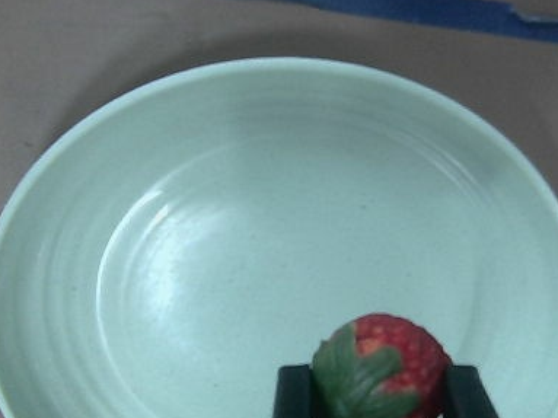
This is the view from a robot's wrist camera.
the plate near <217, 213> depth (from camera)	0.221 meters
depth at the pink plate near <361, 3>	pink plate not visible
